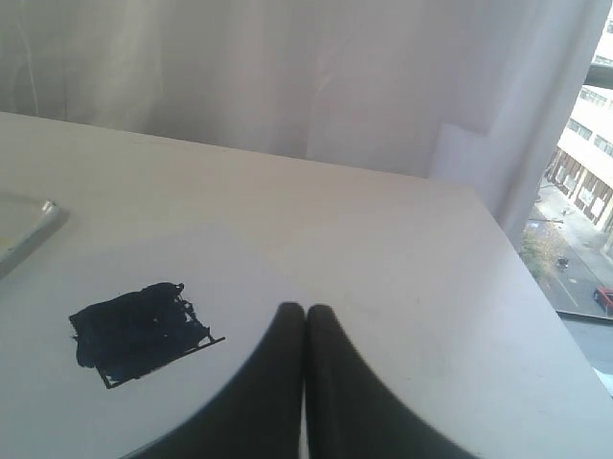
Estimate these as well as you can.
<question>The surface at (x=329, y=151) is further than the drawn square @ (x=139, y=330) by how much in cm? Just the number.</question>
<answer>42.7</answer>
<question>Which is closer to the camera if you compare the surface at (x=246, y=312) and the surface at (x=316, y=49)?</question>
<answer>surface at (x=246, y=312)</answer>
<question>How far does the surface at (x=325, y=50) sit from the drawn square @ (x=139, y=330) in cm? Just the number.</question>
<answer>52.0</answer>
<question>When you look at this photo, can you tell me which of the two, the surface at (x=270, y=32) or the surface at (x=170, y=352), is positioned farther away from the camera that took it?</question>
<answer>surface at (x=270, y=32)</answer>
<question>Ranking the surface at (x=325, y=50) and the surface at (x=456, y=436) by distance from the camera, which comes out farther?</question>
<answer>surface at (x=325, y=50)</answer>
